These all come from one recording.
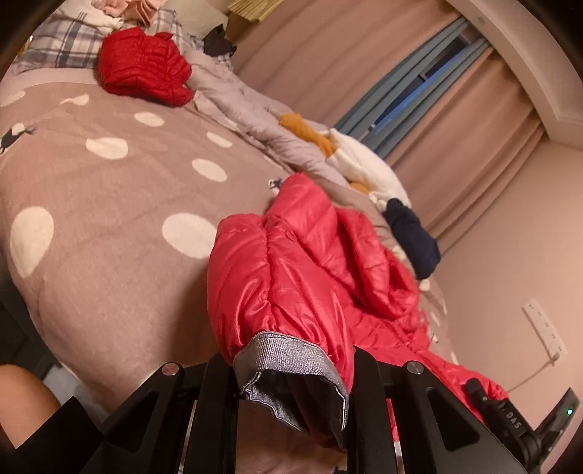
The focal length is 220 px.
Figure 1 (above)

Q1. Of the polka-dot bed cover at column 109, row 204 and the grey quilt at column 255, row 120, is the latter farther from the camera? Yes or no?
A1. yes

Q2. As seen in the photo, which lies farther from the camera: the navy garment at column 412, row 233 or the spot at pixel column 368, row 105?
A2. The spot at pixel column 368, row 105 is more distant.

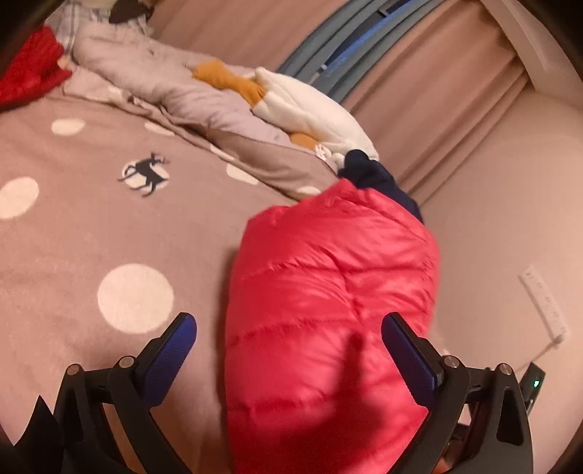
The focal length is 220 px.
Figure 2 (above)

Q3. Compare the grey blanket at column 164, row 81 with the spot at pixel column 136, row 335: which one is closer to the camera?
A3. Pretty sure it's the spot at pixel column 136, row 335.

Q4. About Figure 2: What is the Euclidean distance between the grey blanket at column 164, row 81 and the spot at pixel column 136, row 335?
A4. Estimated: 54.5 cm.

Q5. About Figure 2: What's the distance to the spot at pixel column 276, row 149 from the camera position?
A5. Roughly 40.5 cm from the viewpoint.

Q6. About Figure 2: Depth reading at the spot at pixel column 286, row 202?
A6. Depth: 43.7 cm.

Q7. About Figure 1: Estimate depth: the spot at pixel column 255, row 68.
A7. I'd say 118.9 cm.

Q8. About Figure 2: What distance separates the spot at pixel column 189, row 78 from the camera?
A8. It's about 47.7 cm away.

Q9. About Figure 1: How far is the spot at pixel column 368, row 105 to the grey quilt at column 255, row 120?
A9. Just about 93.3 cm.

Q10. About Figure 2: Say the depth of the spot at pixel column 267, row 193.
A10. It's about 41.1 cm away.

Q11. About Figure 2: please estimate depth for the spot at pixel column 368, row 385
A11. 11.2 cm or so.

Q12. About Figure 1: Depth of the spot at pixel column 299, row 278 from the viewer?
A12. The camera is 8.9 cm from the spot at pixel column 299, row 278.

